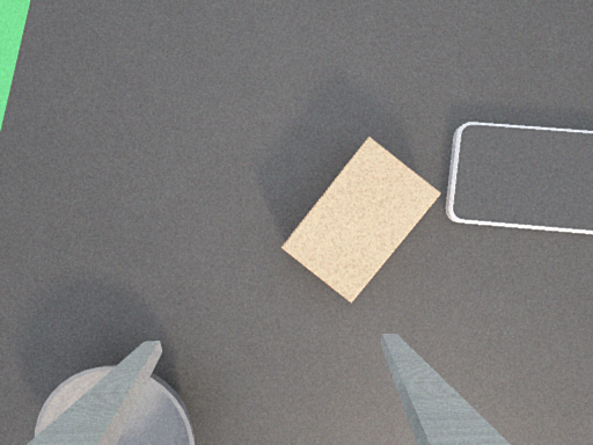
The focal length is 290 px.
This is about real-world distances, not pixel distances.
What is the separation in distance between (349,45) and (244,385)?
0.27m

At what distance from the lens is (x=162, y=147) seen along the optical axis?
0.22 m

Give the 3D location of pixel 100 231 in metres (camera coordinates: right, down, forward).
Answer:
(-0.153, 0.007, 0.224)

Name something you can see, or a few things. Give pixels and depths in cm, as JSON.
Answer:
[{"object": "box", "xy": [360, 219], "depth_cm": 19.0}, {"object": "phone", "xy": [521, 177], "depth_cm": 20.2}, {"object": "bowl", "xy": [145, 420], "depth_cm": 22.5}]

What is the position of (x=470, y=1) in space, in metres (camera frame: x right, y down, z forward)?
(0.125, -0.158, 0.206)

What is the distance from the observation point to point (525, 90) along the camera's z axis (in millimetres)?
207

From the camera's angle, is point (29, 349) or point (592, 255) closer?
point (592, 255)

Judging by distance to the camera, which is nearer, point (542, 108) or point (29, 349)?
point (542, 108)

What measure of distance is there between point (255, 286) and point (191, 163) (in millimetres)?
106

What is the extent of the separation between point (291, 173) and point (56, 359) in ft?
0.79

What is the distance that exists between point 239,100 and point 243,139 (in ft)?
0.10

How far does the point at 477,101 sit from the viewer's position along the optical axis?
209mm

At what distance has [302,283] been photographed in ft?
0.72

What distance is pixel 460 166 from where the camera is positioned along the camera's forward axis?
20.3cm

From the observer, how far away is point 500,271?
0.700 feet

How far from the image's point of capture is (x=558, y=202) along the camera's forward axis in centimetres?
20.2

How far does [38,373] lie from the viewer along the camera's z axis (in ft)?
0.76
